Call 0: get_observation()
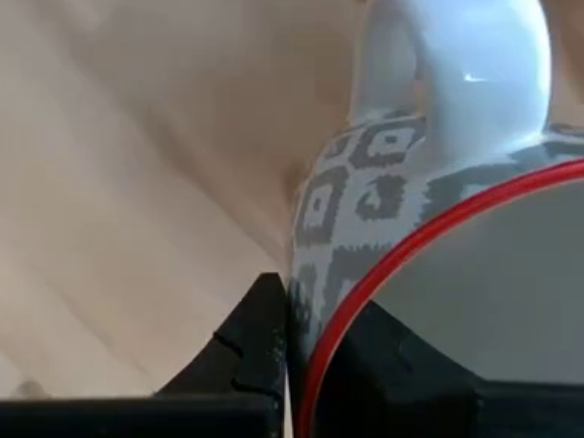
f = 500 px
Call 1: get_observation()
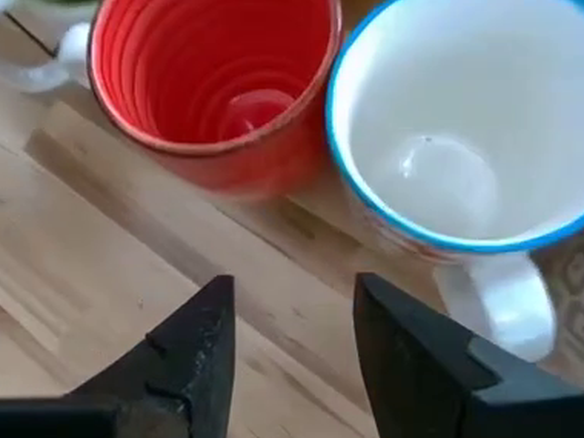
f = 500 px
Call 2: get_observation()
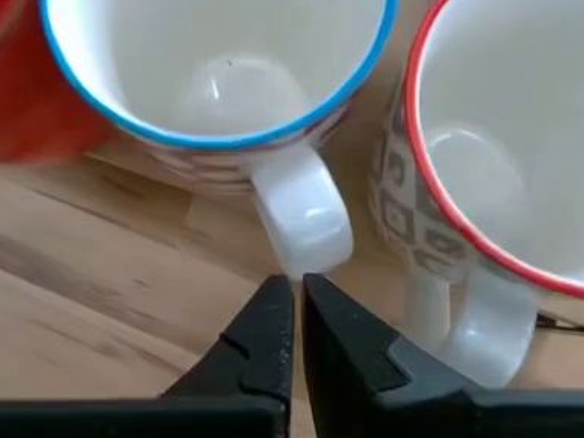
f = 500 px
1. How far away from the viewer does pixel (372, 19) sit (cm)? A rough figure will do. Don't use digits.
Twelve centimetres
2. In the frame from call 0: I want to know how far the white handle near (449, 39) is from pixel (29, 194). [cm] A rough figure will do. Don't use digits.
Nineteen centimetres
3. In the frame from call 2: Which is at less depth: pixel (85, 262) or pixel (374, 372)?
Pixel (374, 372)
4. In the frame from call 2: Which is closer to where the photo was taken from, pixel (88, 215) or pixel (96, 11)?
Pixel (96, 11)
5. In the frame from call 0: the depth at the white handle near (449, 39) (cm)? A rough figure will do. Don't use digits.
Eight centimetres
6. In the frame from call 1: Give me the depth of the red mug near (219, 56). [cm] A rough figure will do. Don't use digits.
Twenty-two centimetres
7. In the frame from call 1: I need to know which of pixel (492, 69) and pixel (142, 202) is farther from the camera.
Pixel (142, 202)
